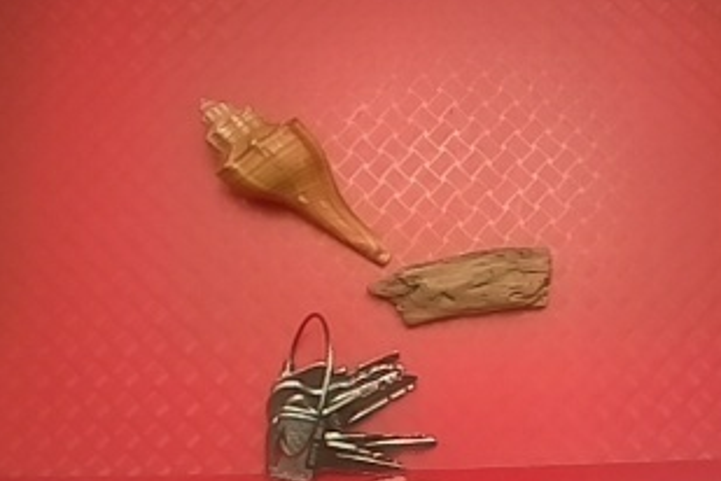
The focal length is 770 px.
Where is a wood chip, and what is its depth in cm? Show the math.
Location: (500, 281)
Edges: (380, 298), (548, 273)
Size in the image = √((548 - 380)² + (298 - 273)²) = 170 px
Physical size ≈ 6.4 cm
Distance from the camera = focal length · physical size / size in the image = 770 · 6.4 / 170 = 29.0 cm
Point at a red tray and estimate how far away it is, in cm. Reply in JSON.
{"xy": [565, 12], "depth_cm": 30.3}
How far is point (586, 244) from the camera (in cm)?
29.4
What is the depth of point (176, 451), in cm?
28.7
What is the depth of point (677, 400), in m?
0.287
